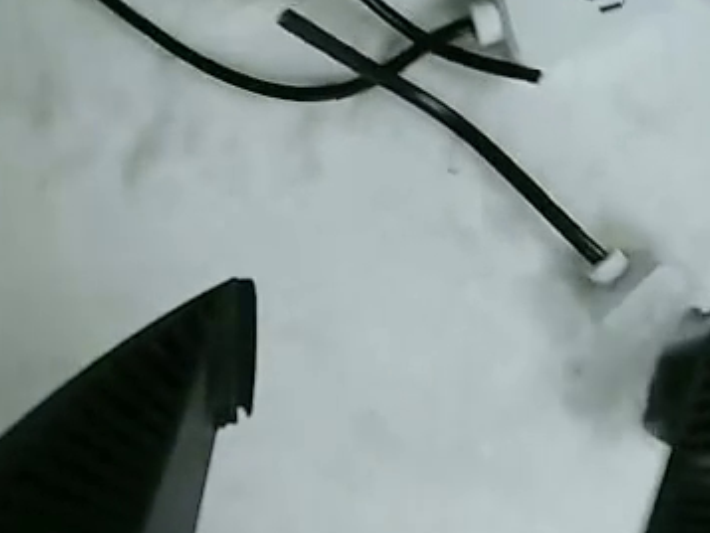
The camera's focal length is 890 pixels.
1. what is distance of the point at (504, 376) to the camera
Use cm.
28.2cm.
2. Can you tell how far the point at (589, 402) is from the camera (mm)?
284mm.
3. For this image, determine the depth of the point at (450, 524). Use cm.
28.9cm.
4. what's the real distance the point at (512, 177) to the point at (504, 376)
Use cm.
6.2cm.
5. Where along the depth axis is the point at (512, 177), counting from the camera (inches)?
10.5in.
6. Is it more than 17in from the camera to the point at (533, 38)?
No.
